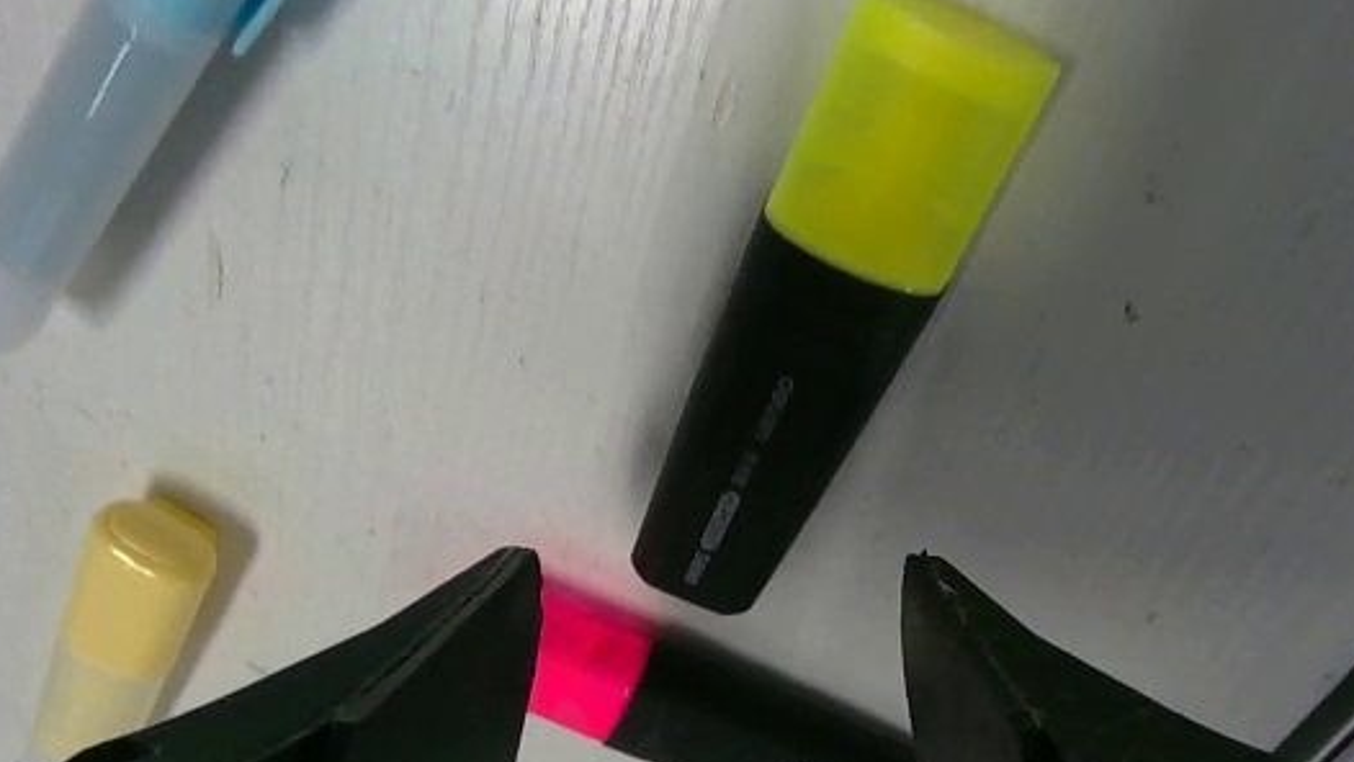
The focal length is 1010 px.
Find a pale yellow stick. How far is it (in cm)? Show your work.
Position in the image: (117, 619)
Edges: (63, 622), (179, 656)
Size in pixels = √((179 - 63)² + (656 - 622)²) = 121 px
Actual size ≈ 2.4 cm
Depth = focal length × actual size / size in pixels = 1010 × 2.4 / 121 = 20.0 cm
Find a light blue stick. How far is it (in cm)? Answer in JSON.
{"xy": [168, 27], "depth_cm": 12.8}
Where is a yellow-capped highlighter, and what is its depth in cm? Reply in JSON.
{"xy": [825, 297], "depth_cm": 13.7}
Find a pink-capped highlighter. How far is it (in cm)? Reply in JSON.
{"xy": [722, 722], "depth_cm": 19.4}
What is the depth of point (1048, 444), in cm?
16.2
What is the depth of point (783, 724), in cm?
19.6
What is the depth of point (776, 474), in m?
0.157
